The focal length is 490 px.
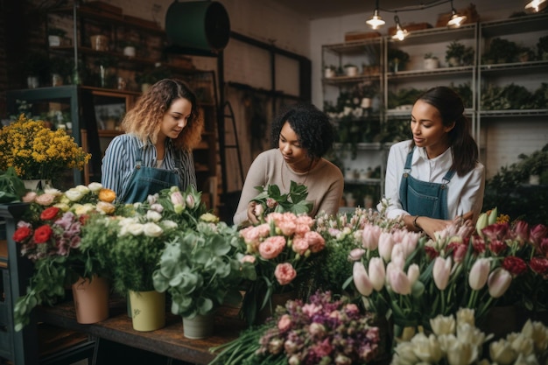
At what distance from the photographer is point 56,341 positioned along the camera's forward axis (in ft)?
6.03

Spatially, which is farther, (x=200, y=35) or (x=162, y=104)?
(x=200, y=35)

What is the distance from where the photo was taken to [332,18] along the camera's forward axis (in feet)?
26.5

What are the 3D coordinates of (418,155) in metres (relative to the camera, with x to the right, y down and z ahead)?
(0.70, -0.13, 2.37)

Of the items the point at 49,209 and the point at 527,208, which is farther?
the point at 527,208

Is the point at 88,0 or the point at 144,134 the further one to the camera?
the point at 88,0

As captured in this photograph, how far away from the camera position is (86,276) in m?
1.52

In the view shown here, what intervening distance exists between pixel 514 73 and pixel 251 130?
3.57m

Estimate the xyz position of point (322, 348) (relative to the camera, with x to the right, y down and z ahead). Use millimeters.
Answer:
(110, 377, 1109)

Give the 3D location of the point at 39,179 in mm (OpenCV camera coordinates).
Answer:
(-1101, -12, 2301)

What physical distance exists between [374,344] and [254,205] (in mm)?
757

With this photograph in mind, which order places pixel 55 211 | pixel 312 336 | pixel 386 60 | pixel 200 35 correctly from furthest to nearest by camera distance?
pixel 386 60
pixel 200 35
pixel 55 211
pixel 312 336

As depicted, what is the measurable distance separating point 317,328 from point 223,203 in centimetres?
509

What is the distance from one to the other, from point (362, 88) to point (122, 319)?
5826 mm

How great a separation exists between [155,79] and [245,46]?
2.31 meters

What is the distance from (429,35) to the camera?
6457mm

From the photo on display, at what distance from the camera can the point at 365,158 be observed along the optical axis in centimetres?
753

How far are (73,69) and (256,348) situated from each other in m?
3.46

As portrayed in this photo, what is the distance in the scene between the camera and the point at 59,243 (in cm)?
144

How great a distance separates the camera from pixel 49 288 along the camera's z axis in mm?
1484

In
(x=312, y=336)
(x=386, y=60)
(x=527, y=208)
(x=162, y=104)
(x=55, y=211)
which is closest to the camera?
(x=312, y=336)

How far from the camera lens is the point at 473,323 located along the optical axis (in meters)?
1.12

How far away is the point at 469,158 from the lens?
7.39 feet
